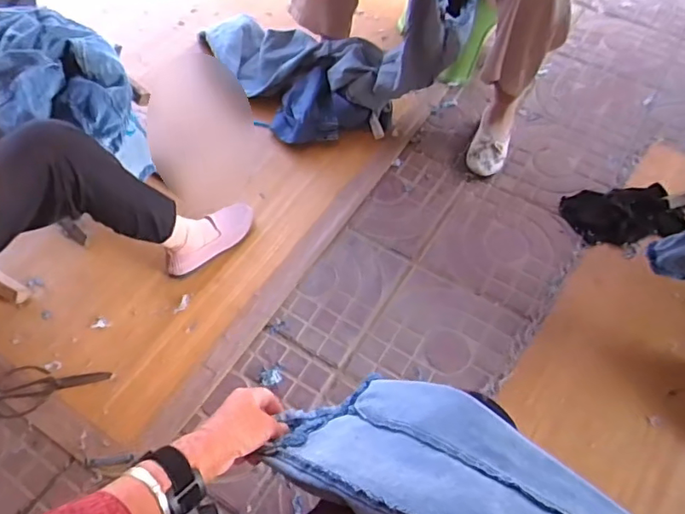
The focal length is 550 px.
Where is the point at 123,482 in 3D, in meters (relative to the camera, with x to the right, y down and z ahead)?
(-0.173, 0.179, 0.430)

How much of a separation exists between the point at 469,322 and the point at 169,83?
102.1cm

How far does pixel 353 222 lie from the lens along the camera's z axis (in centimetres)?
123.7

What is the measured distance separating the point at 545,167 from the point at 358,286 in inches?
21.16

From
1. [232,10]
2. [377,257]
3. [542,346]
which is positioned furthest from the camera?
[232,10]

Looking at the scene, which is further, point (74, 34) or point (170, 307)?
point (170, 307)

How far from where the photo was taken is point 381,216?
1242mm

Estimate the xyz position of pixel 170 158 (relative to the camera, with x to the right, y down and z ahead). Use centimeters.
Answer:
(-42.9, -24.5, 136.2)

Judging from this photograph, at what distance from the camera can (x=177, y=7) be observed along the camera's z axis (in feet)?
5.45

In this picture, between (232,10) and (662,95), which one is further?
(232,10)

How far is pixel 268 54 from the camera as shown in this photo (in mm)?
1402

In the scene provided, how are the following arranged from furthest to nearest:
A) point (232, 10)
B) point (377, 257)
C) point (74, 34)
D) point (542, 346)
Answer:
point (232, 10), point (377, 257), point (542, 346), point (74, 34)

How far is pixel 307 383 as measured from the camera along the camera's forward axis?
1.03m

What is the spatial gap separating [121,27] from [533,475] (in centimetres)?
162.6

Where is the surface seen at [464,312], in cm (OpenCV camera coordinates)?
(24.2, 11.0, 110.4)

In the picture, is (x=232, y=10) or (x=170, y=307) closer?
(x=170, y=307)

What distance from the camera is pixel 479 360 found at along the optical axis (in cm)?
106.2

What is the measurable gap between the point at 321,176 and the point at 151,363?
0.56 metres

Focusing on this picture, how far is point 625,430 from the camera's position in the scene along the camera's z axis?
995 millimetres

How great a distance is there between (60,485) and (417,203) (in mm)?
891

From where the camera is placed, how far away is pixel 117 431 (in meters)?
0.95

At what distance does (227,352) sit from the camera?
103.7 cm

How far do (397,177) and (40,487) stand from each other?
94.1 centimetres
